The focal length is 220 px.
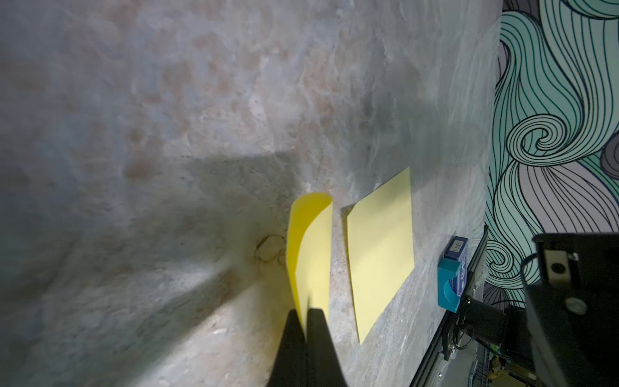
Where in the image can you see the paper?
(311,241)

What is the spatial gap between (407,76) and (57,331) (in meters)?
0.26

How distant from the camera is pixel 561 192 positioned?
20.47 inches

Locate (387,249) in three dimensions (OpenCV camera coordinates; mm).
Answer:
(79, 47, 211)

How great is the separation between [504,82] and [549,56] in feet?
0.25

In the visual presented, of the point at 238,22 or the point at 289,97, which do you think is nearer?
the point at 238,22

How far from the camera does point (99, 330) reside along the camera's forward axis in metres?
0.07

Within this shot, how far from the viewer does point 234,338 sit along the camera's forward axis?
4.23 inches

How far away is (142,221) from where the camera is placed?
7.8cm

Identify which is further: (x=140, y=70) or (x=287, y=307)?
(x=287, y=307)

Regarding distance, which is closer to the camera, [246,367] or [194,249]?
[194,249]

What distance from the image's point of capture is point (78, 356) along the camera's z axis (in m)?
0.07

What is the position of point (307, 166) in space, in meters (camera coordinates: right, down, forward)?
(0.001, -0.017, 0.130)

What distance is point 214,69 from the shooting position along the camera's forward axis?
0.09 meters

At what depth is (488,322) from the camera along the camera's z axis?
404mm

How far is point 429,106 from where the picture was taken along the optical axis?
9.72 inches

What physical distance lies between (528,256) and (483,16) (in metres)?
0.59

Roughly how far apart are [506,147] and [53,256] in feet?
2.59
